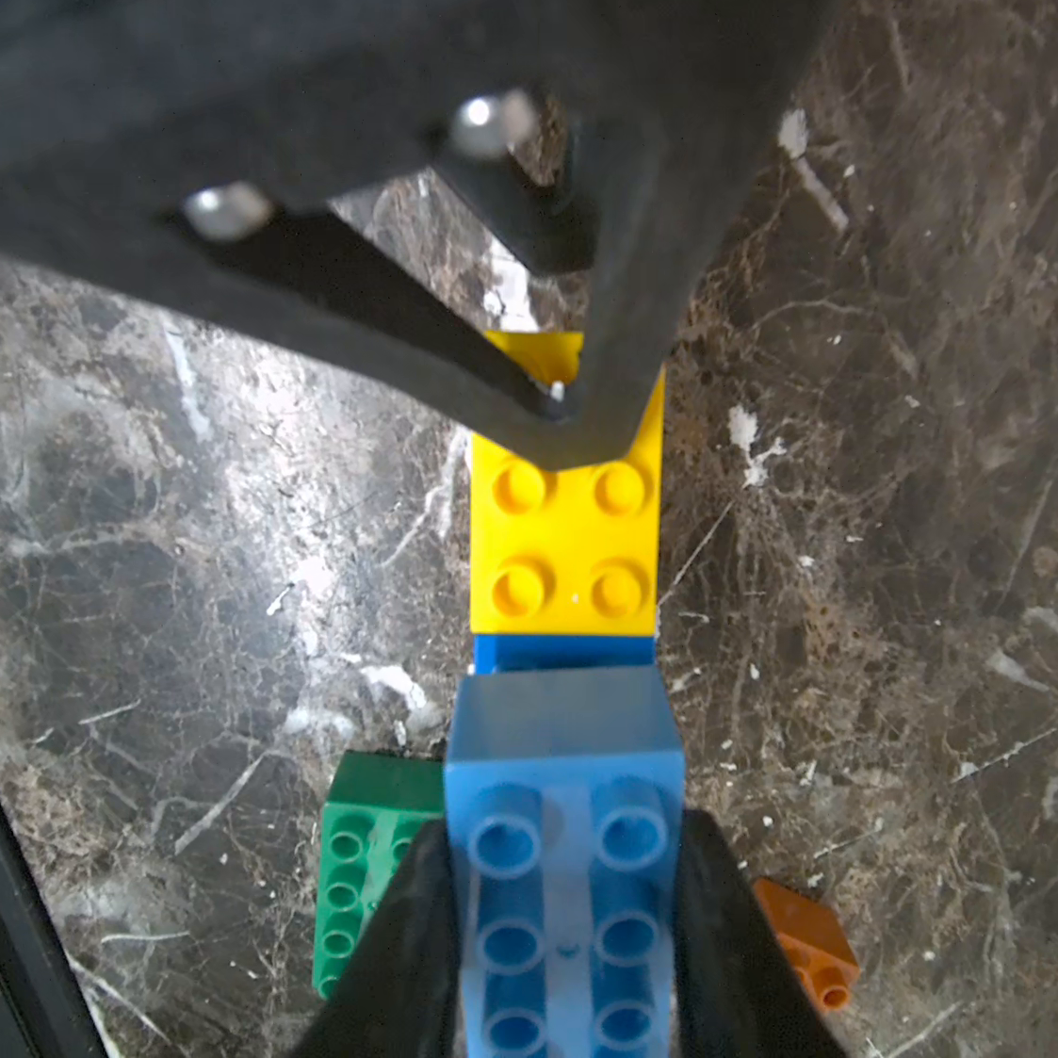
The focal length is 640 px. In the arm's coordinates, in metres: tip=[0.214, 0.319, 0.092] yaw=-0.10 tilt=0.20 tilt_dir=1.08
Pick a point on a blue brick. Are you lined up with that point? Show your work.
Blue brick: at (501, 651)
Where the gripper would land: (567, 854)
Gap right in the picture ≈ -0.010 m
Gap up in the picture ≈ 0.020 m
Picture right, in the arm's axes = (cos(yaw), sin(yaw)) = (cos(-0.10), sin(-0.10)) = (0.995, -0.100)
Picture up, in the arm's axes = (-sin(yaw), cos(yaw)) = (0.100, 0.995)
Move = gap right · picture right + gap up · picture up = -0.010 · (0.995, -0.100) + 0.020 · (0.100, 0.995) = (-0.008, 0.021) m
Goal = tip + move = (0.214, 0.319) + (-0.008, 0.021) = (0.206, 0.340) m
Length of the move = √((-0.008)² + 0.021²) = 0.022 m
Lined up (within 0.02 m)? 0.022 ≥ 0.02, so no
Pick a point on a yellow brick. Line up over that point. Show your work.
Yellow brick: at (563, 529)
Where the gripper would land: (567, 854)
Gap right in the picture ≈ 0.001 m
Gap up in the picture ≈ 0.040 m
Picture right, in the arm's axes = (cos(yaw), sin(yaw)) = (cos(-0.10), sin(-0.10)) = (0.995, -0.100)
Picture up, in the arm's axes = (-sin(yaw), cos(yaw)) = (0.100, 0.995)
Move = gap right · picture right + gap up · picture up = 0.001 · (0.995, -0.100) + 0.040 · (0.100, 0.995) = (0.005, 0.040) m
Goal = tip + move = (0.214, 0.319) + (0.005, 0.040) = (0.219, 0.359) m
Length of the move = √(0.005² + 0.040²) = 0.040 m
Lined up before the move (within 0.02 m)? 0.040 ≥ 0.02, so no
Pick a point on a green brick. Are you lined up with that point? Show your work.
Green brick: at (382, 805)
Where the gripper would land: (567, 854)
Gap right in the picture ≈ -0.045 m
Gap up in the picture ≈ -0.047 m (as if seen from straight overhead; perspective puts the point's pixel above the landing spot)
Picture right, in the arm's axes = (cos(yaw), sin(yaw)) = (cos(-0.10), sin(-0.10)) = (0.995, -0.100)
Picture up, in the arm's axes = (-sin(yaw), cos(yaw)) = (0.100, 0.995)
Move = gap right · picture right + gap up · picture up = -0.045 · (0.995, -0.100) + (-0.047) · (0.100, 0.995) = (-0.049, -0.042) m
Goal = tip + move = (0.214, 0.319) + (-0.049, -0.042) = (0.165, 0.277) m
Length of the move = √((-0.049)² + (-0.042)²) = 0.065 m
Lined up (within 0.02 m)? 0.065 ≥ 0.02, so no
